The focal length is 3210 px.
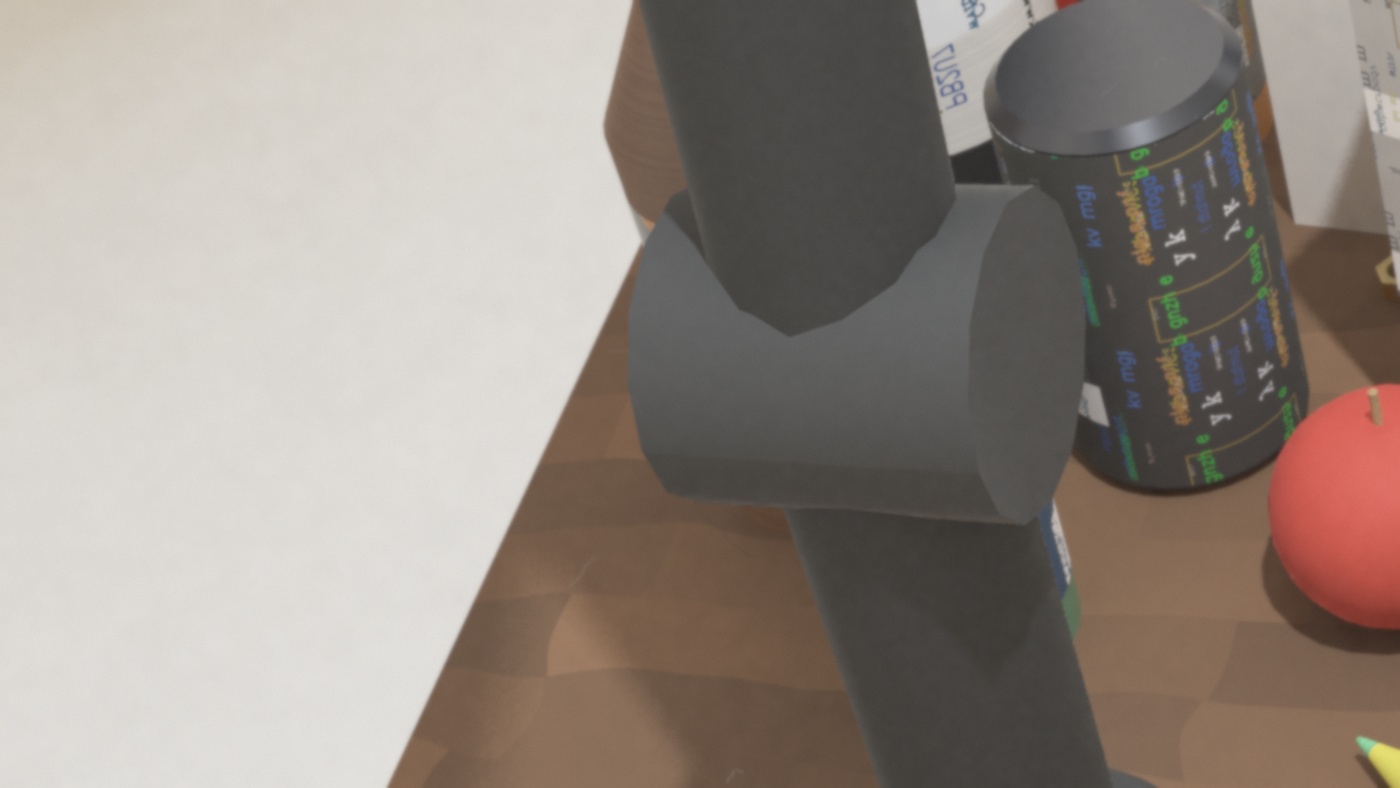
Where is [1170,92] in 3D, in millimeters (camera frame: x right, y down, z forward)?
(116, -74, 790)

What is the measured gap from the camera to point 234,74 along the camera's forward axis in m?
2.407

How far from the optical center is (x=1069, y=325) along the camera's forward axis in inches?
24.74

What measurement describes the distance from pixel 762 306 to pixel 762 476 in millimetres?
36

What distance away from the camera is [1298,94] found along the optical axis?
2.949 ft

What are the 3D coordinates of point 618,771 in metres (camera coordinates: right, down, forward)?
(-0.021, 0.099, 0.840)

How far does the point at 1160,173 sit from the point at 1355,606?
0.116 m

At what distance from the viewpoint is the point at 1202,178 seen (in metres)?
0.796

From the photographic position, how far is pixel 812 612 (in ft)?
2.839

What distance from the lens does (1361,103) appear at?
0.890 m

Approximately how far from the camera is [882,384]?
0.589 meters

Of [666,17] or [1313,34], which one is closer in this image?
[666,17]

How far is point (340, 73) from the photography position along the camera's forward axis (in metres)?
2.367

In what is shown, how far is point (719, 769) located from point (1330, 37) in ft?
0.857

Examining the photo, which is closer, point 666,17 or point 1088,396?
point 666,17

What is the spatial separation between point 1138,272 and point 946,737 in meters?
0.190

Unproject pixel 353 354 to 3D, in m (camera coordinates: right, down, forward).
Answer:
(-0.226, -0.026, 2.101)

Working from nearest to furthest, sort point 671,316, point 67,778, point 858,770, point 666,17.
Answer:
point 666,17, point 671,316, point 858,770, point 67,778

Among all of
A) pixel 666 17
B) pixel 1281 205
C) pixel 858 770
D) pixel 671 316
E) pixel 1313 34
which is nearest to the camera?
pixel 666 17

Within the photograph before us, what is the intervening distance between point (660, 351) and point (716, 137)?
0.050m

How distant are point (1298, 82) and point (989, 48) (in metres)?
0.088

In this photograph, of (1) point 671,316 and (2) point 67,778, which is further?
(2) point 67,778

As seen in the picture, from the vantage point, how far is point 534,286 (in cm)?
210.3
